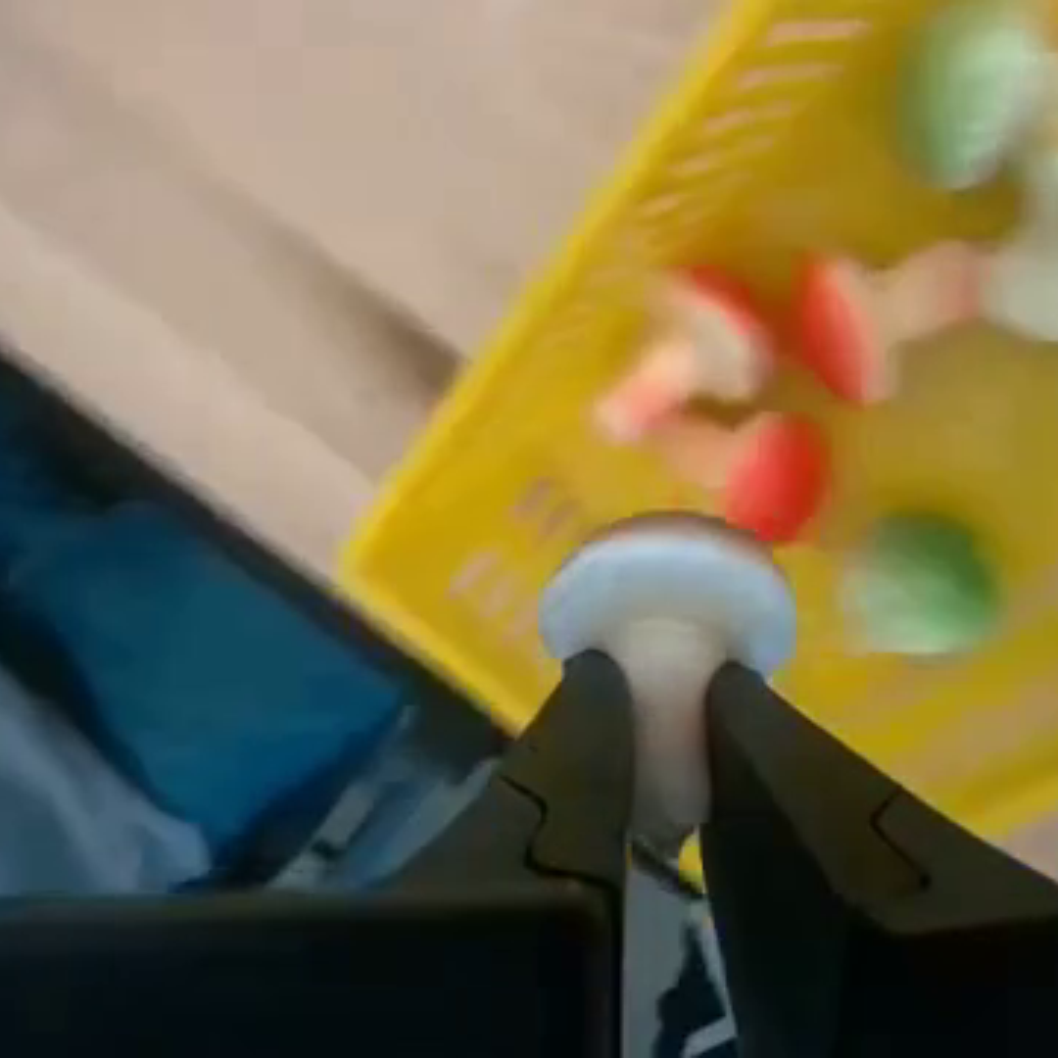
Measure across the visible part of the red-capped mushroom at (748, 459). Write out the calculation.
Physical span ≈ 2.0 cm
Edge pixels: (717, 493), (792, 414)
Span in pixels = √((792 - 717)² + (493 - 414)²) = 109 px
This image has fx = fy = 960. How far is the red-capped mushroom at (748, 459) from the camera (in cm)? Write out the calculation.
Depth = focal length · physical span / span in pixels = 960 · 2.0 / 109 = 17.6 cm
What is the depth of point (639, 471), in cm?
20.5
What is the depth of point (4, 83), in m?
0.217
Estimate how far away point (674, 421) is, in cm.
18.6
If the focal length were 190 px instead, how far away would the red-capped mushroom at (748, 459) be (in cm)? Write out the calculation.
Depth = focal length · physical span / span in pixels = 190 · 2.0 / 109 = 3.5 cm
